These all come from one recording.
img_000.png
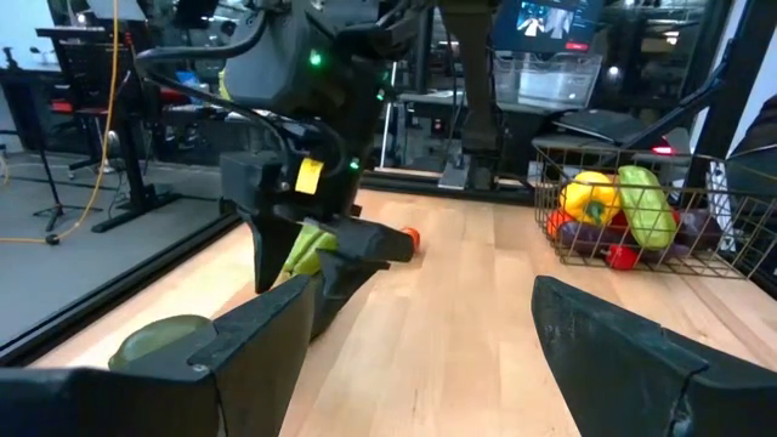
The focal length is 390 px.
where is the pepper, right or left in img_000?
Right
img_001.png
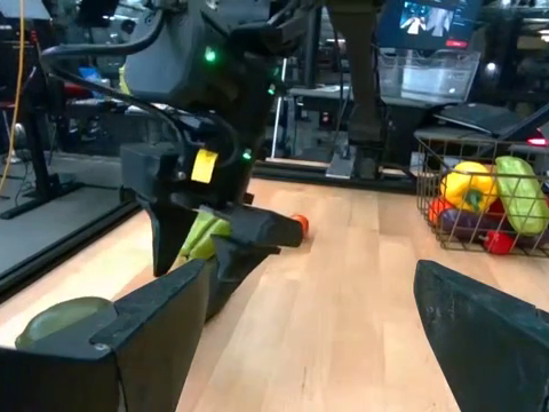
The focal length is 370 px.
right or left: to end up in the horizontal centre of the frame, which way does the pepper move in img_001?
Left
